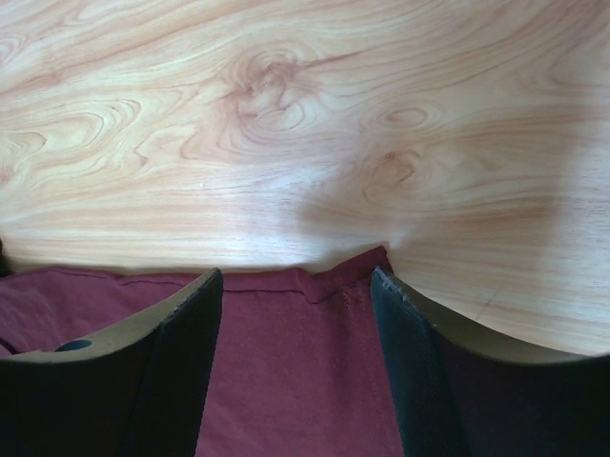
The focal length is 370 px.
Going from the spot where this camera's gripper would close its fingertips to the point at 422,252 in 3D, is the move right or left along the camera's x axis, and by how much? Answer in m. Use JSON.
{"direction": "right", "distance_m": 0.047}

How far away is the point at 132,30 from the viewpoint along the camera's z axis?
165 mm

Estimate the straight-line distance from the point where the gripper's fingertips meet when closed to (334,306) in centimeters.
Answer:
2.8

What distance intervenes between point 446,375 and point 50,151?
0.257 meters

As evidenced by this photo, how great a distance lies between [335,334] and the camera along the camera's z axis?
0.172 meters

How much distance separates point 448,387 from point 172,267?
0.577 feet

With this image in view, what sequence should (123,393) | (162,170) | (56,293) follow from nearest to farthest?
(123,393) → (162,170) → (56,293)

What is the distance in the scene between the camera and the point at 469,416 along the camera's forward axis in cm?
6.6

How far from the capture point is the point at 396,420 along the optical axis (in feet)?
0.572

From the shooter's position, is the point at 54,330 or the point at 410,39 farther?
the point at 54,330

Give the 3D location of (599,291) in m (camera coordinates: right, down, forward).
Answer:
(0.095, 0.021, 0.116)

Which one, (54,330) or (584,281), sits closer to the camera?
(584,281)

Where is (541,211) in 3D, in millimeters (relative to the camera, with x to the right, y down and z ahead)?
(76, -5, 115)

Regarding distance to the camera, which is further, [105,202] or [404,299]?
[105,202]

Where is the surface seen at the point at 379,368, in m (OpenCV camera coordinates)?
(0.036, 0.065, 0.168)

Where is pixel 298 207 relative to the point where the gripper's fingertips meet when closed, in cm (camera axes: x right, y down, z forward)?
(0.0, -2.9, 0.9)

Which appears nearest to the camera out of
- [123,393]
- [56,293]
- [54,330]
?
[123,393]

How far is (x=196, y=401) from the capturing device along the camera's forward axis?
11.2 cm

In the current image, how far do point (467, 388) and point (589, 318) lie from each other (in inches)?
3.33

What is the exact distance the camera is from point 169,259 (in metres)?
0.214

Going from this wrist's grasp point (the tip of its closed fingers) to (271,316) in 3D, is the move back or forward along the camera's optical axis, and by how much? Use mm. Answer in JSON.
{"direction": "forward", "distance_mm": 41}

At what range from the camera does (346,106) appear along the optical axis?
133 mm

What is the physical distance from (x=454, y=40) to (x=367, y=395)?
154 mm

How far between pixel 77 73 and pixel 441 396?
0.221 m

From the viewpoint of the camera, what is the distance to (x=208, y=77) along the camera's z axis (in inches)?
6.13

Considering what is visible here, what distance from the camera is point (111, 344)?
7.3 centimetres
